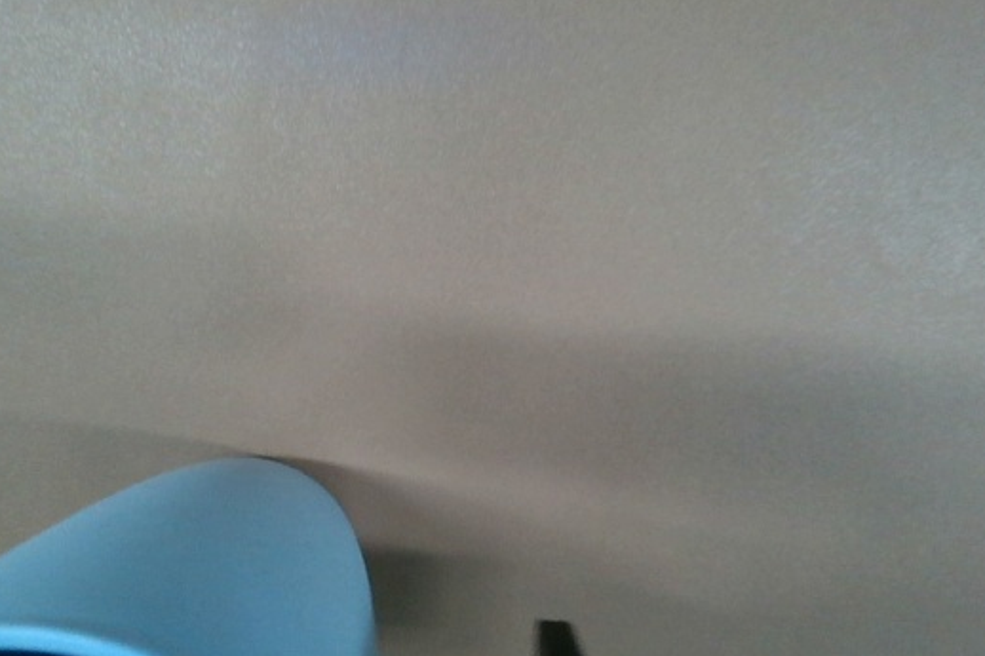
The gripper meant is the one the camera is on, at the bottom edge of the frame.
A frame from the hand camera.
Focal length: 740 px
- how far r the fingers from the cup at pixel x=170, y=651
Use m. Answer in JSON.
- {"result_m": 0.091}
